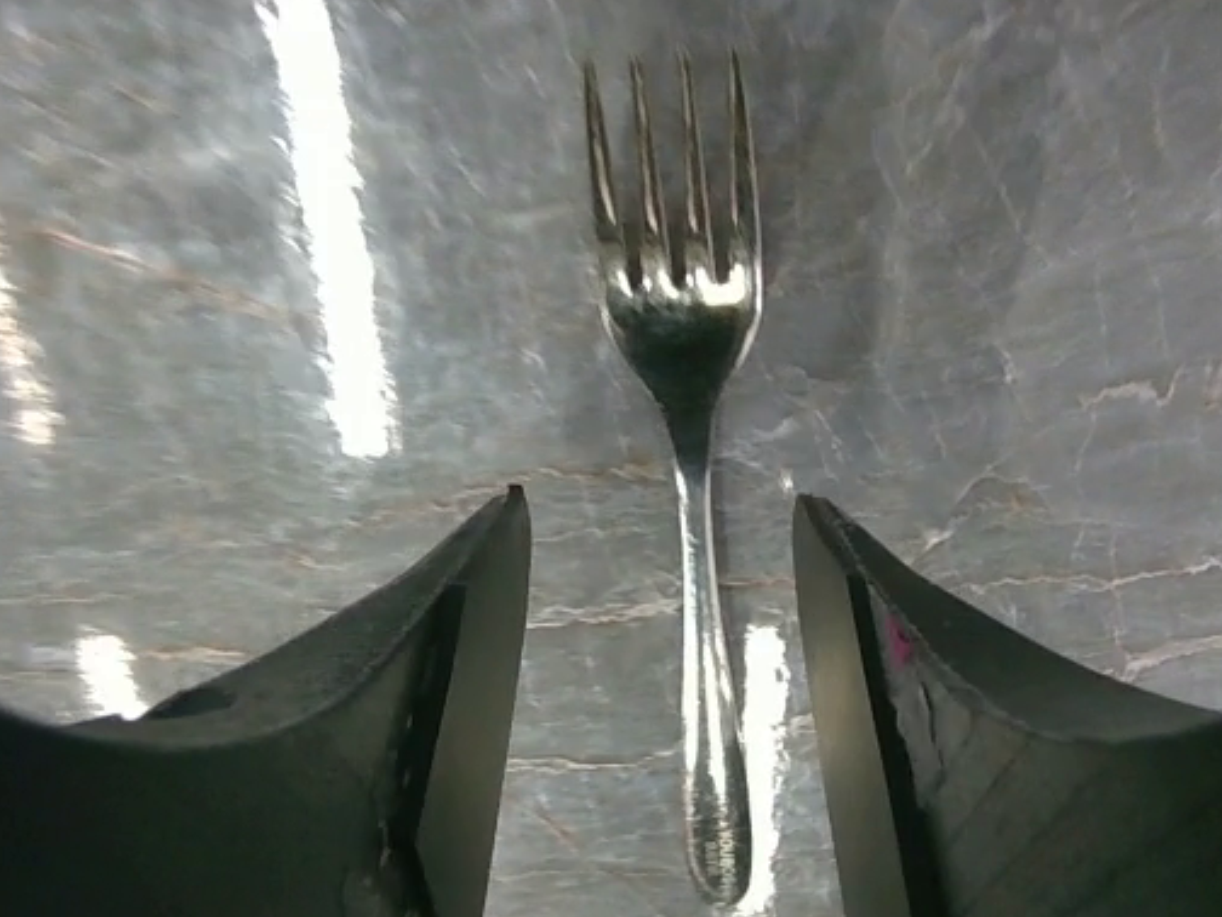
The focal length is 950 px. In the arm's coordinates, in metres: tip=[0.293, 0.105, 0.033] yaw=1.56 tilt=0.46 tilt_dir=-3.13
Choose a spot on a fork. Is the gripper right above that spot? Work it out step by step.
Fork: pixel (684, 289)
Going straight down, the gripper lands at: (661, 446)
Error right in the picture ≈ 0.004 m
Error up in the picture ≈ 0.030 m
Picture right, in the arm's axes = (cos(yaw), sin(yaw)) = (cos(1.56), sin(1.56)) = (0.011, 1.000)
Picture up, in the arm's axes = (-sin(yaw), cos(yaw)) = (-1.000, 0.011)
Move = error right × picture right + error up × picture up = 0.004 × (0.011, 1.000) + 0.030 × (-1.000, 0.011) = (-0.030, 0.004) m
Target = tip + move = (0.293, 0.105) + (-0.030, 0.004) = (0.263, 0.109) m
Distance to move = √((-0.030)² + 0.004²) = 0.030 m
Lined up (within 0.02 m)? 0.030 ≥ 0.02, so no
